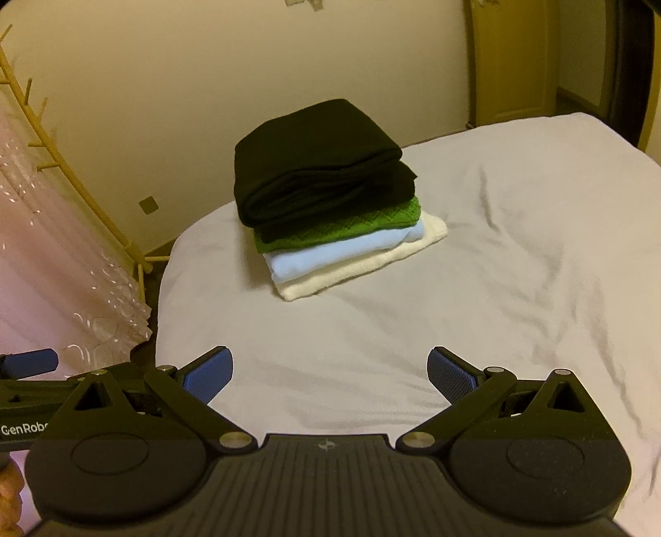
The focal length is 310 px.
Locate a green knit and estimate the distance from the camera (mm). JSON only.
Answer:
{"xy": [338, 233], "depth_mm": 491}

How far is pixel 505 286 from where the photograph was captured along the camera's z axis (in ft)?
1.544

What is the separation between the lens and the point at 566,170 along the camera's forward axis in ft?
1.898

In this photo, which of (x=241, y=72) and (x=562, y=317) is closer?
(x=562, y=317)

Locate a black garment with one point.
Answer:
(317,165)

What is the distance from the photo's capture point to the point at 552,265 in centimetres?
46.2

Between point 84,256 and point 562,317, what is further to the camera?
point 84,256

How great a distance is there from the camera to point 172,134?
1192mm

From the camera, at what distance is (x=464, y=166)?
640 millimetres

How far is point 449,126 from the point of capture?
5.450ft

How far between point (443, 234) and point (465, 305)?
0.152 m

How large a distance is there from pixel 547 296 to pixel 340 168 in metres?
0.397

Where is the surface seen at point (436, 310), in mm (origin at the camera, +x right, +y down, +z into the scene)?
(165, 42, 482)

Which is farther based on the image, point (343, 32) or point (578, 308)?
point (343, 32)

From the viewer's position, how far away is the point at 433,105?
1.520 metres

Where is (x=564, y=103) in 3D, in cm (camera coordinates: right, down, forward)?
(180.9, -142.0, 161.0)

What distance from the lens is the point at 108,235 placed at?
1.256 meters

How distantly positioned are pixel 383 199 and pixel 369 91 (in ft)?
4.072

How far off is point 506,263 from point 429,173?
285 millimetres
